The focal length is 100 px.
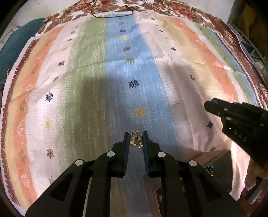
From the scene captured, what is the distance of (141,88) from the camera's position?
0.194 m

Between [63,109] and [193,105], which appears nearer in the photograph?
[63,109]

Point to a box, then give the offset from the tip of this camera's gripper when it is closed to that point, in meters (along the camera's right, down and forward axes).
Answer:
(216,160), offset (0.174, 0.074, 0.021)

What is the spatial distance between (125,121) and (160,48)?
215mm

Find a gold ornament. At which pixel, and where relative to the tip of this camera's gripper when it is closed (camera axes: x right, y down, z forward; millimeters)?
(136, 140), offset (1, 0, -13)

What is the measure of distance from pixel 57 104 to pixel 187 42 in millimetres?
425

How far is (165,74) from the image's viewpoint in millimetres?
208

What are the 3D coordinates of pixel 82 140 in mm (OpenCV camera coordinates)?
(-89, 50, 149)

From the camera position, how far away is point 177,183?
0.045 meters

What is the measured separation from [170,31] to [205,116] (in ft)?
1.080

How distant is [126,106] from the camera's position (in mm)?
181

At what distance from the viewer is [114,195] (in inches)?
4.76

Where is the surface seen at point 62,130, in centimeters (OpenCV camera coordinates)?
(-13.2, 3.7, 14.9)

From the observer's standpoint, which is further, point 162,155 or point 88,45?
point 88,45

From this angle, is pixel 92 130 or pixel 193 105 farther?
pixel 193 105

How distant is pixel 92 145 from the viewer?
0.149 m

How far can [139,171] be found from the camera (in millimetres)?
144

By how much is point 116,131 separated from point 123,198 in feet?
0.387

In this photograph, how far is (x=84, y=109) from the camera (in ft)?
0.556
